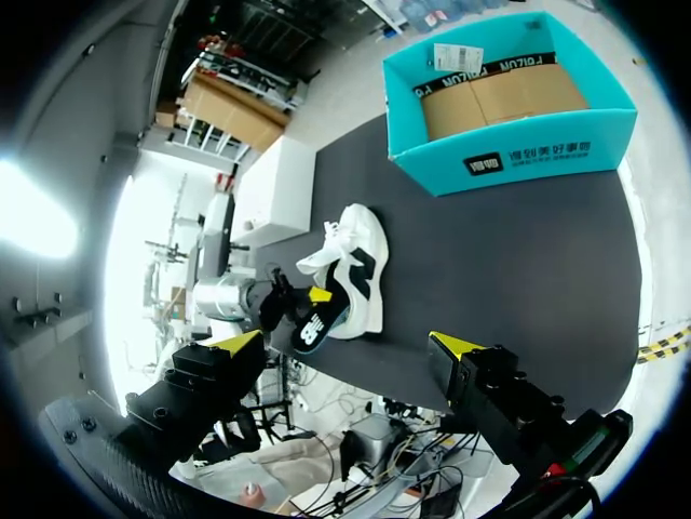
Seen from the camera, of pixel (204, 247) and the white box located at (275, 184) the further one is pixel (204, 247).
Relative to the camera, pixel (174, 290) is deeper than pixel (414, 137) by 3.0 meters.
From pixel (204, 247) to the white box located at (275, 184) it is 2.0 meters.
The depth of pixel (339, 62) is 2.4 meters.
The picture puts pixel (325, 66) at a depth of 2.7 meters.
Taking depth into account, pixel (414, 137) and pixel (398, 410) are 1.2 meters apart.
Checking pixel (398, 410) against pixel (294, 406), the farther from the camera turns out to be pixel (294, 406).
